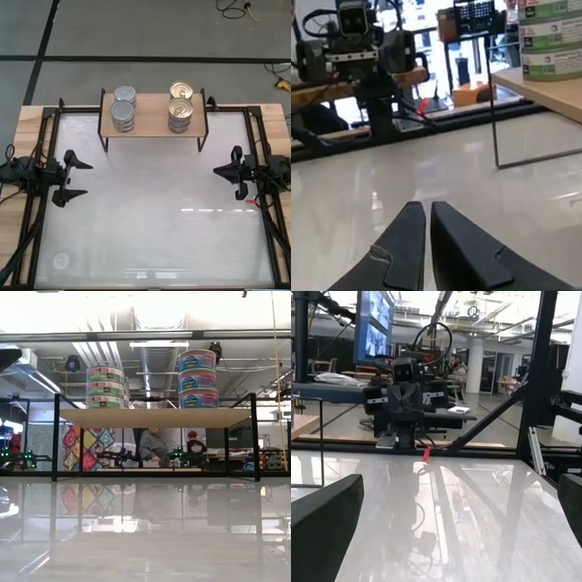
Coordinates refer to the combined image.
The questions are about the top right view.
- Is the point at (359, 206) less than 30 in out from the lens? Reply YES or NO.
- YES
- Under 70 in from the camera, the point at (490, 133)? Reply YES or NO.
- YES
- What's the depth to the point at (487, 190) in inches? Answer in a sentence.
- It's 19 in away.
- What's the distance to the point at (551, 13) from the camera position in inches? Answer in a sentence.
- The camera is 15 in from the point at (551, 13).
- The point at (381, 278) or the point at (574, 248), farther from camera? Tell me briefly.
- Looks like the point at (574, 248).
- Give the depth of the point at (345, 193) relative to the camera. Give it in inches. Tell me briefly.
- Around 21 in.
